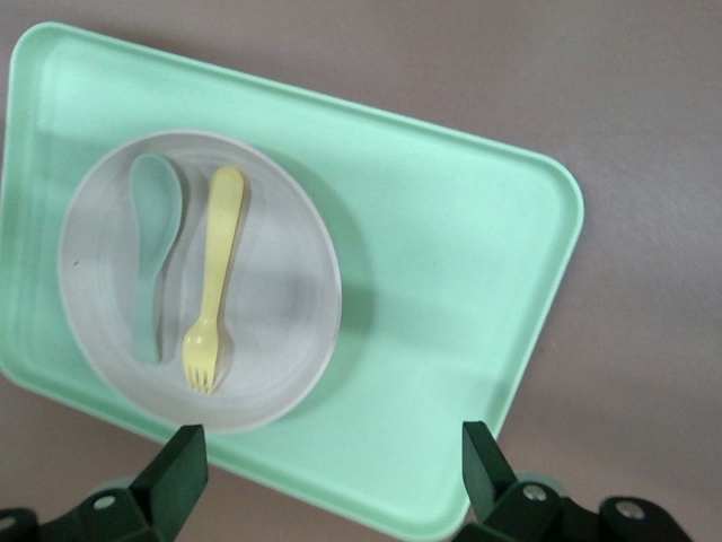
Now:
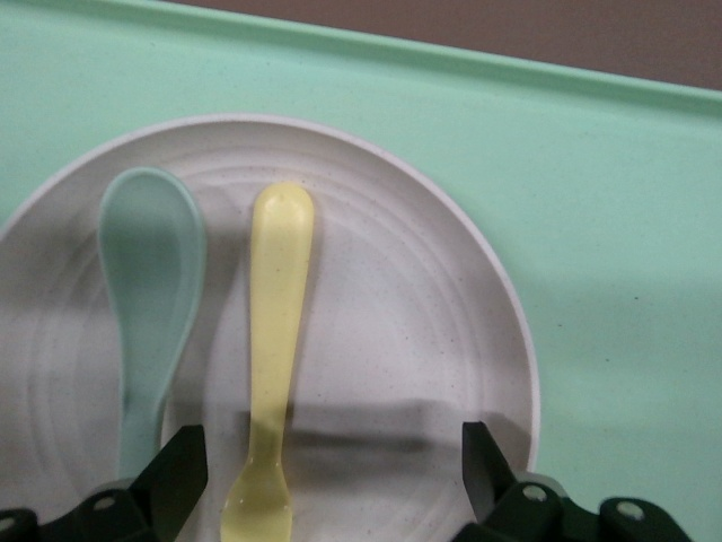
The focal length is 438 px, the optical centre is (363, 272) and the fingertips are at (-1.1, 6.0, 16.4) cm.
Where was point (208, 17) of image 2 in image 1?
[195, 65]
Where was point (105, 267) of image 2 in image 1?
[133, 201]
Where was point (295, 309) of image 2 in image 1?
[229, 233]
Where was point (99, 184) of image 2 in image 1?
[131, 157]
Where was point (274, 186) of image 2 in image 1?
[223, 168]
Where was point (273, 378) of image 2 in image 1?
[216, 268]
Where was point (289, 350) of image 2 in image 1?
[226, 254]
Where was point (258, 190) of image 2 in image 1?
[215, 169]
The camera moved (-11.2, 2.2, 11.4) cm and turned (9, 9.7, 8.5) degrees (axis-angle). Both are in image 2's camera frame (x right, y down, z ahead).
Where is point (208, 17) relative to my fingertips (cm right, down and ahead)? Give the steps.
Same point in image 1: (195, 65)
Lens distortion: small
Without the rotation = (195, 65) rotated by (-9, -9.7, -8.5) degrees = (90, 163)
Disparity in y = 163 - 17 = 146 px
Pixels from centre = 163 - 272 = -109 px
Depth = (focal length · move down - pixels from centre · move ahead) / disparity = (438 · 2.2 - (-109) · 11.4) / 146 = (963.6 - (-1242.6)) / 146 = 2206.2 / 146 = 15.1 cm
Right of the camera = (x - centre x) · depth / focal length = (208 - 363) · 15.1 / 438 = -5.3 cm
Down from the camera = (y - centre y) · depth / focal length = (17 - 272) · 15.1 / 438 = -8.8 cm
From the fingertips = (right, down, depth) - fingertips = (-5.3, -8.8, 15.1) - (-1.1, 6.0, 16.4) = (-4.2, -14.8, -1.3) cm
Would closing now pinch that exact spot? no
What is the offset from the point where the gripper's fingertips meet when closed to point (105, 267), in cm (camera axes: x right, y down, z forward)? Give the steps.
Same point in image 1: (133, 201)
Lens distortion: small
Without the rotation = (133, 201) rotated by (-9, -9.7, -8.5) degrees = (27, 310)
Disparity in x = 27 - 105 = -78 px
Pixels from centre = 27 - 363 = -336 px
Depth = (focal length · move right - pixels from centre · move ahead) / disparity = (438 · (-11.2) - (-336) · 11.4) / (-78) = (-4905.6 - (-3830.4)) / (-78) = -1075.2 / (-78) = 13.8 cm
Right of the camera = (x - centre x) · depth / focal length = (105 - 363) · 13.8 / 438 = -8.1 cm
Down from the camera = (y - centre y) · depth / focal length = (267 - 272) · 13.8 / 438 = -0.2 cm
From the fingertips = (right, down, depth) - fingertips = (-8.1, -0.2, 13.8) - (-1.1, 6.0, 16.4) = (-7.0, -6.2, -2.6) cm
Would closing now pinch that exact spot? no
